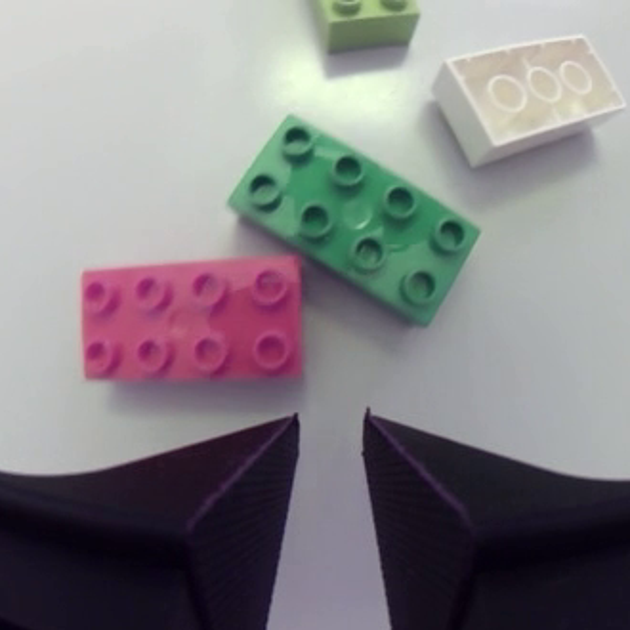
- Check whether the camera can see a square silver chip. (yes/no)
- No.
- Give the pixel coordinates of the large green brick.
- (356, 216)
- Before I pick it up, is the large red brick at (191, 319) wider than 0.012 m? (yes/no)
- Yes.
